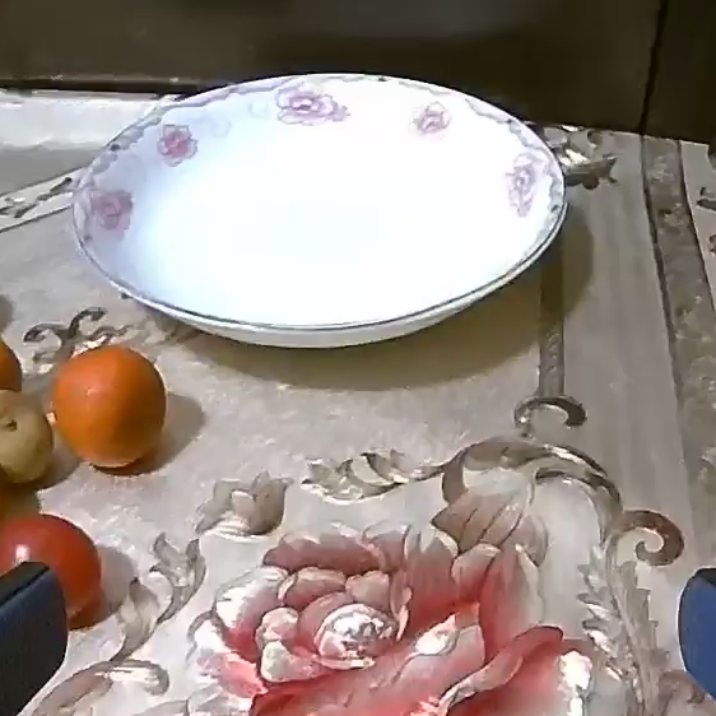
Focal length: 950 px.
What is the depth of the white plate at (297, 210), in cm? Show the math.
Actual size ≈ 17.4 cm
Edges: (73, 210), (563, 210)
Size in pixels = 563 - 73 = 490 px
Distance from the camera = focal length * actual size / size in pixels = 950 * 17.4 / 490 = 33.7 cm
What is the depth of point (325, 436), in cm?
28.4
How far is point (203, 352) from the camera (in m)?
0.313
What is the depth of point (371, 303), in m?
0.323
